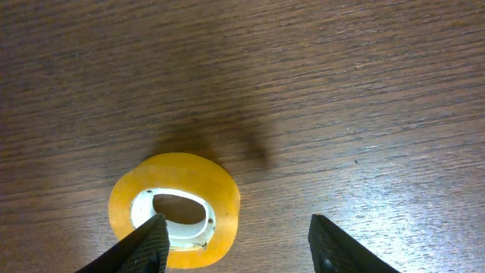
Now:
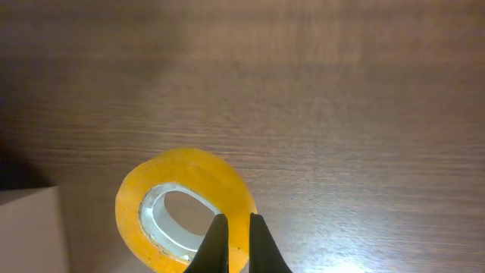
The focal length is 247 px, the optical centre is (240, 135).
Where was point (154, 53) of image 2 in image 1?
out of view
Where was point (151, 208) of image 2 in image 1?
moved
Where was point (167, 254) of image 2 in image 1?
moved
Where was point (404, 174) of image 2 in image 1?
out of view
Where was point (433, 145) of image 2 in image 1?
out of view
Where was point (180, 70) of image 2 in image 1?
[39, 25]
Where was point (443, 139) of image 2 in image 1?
out of view
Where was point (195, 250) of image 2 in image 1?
moved
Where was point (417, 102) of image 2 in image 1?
out of view
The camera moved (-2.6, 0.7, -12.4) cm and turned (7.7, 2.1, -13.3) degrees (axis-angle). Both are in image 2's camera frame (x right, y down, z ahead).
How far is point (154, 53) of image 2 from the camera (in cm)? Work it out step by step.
In image 1: out of view, so can't triangulate
Depth ≈ 24.0 cm
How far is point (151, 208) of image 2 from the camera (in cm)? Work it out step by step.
In image 1: it moved, so can't triangulate
Depth ≈ 10.9 cm
